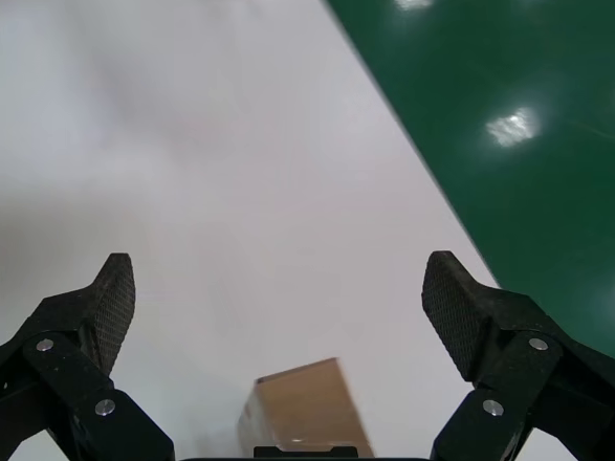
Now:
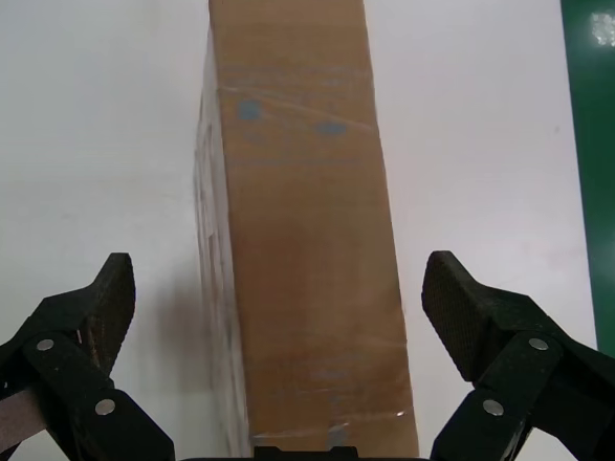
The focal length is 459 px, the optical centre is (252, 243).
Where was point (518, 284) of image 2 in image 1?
hidden
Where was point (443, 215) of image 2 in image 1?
[428, 390]
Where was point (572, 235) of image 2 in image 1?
hidden
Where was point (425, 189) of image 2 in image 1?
[407, 373]
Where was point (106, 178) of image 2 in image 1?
hidden
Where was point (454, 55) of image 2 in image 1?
[390, 265]
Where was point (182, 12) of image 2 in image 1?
[188, 295]
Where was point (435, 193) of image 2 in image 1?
[415, 374]
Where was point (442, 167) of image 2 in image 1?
[413, 352]
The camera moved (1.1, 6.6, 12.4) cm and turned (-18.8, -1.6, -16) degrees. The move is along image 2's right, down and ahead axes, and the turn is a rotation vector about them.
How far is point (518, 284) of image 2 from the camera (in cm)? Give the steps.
Same point in image 1: hidden, so can't triangulate
Depth by eye: about 39.0 cm
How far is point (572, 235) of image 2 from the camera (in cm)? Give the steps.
Same point in image 1: hidden, so can't triangulate
Depth by eye: about 39.9 cm
